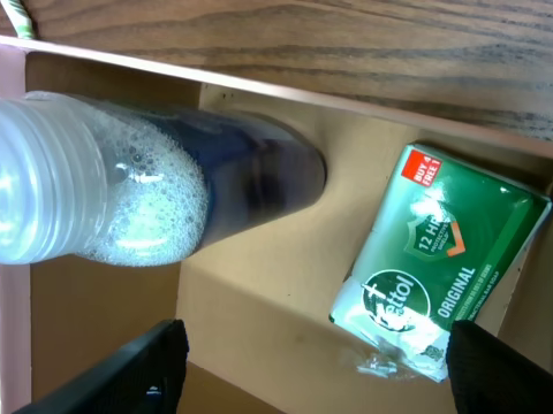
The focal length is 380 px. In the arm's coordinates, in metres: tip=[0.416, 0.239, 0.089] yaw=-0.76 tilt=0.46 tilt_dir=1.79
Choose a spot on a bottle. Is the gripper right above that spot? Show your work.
Bottle: pixel (105, 182)
Spot straight below the gripper: (374, 260)
Error right in the picture ≈ -0.048 m
Error up in the picture ≈ 0.040 m
Picture right, in the arm's axes = (cos(yaw), sin(yaw)) = (cos(-0.76), sin(-0.76)) = (0.725, -0.689)
Picture up, in the arm's axes = (-sin(yaw), cos(yaw)) = (0.689, 0.725)
Move = error right · picture right + error up · picture up = -0.048 · (0.725, -0.689) + 0.040 · (0.689, 0.725) = (-0.007, 0.062) m
Goal = tip + move = (0.416, 0.239) + (-0.007, 0.062) = (0.409, 0.301) m
Distance to move = √((-0.007)² + 0.062²) = 0.062 m
Lined up (within 0.02 m)? 0.062 ≥ 0.02, so no
